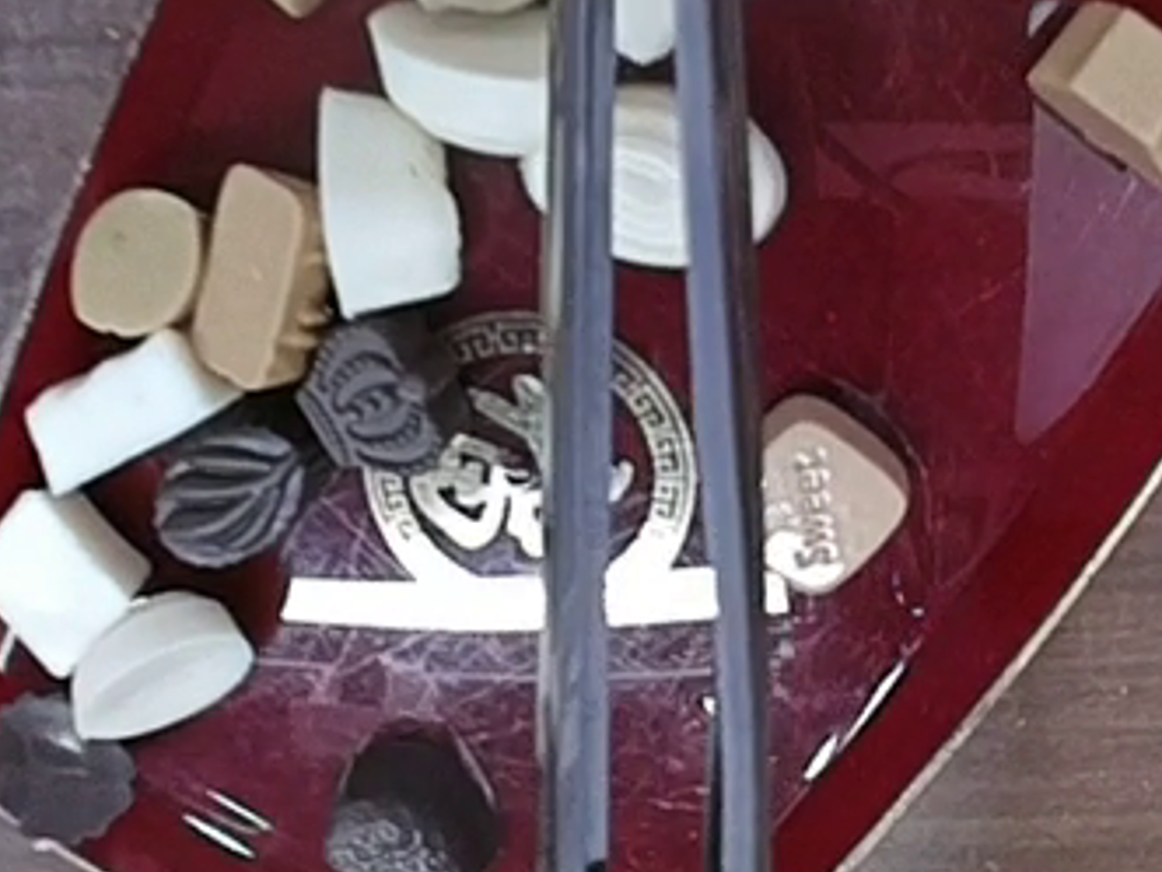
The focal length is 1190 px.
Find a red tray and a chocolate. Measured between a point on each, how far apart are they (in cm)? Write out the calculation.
Red tray: pixel (1037, 320), depth ≈ 18.2 cm
Chocolate: pixel (383, 400), depth ≈ 17.6 cm
Gap across the image ≈ 10.3 cm
Depth gap = 18.2 - 17.6 = 0.6 cm
Total distance = sqrt(gap across the image^2 + depth gap^2) = sqrt(10.3^2 + 0.6^2) = 10.3 cm
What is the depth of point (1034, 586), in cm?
17.8
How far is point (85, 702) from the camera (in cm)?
19.1
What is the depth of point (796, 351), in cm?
18.6
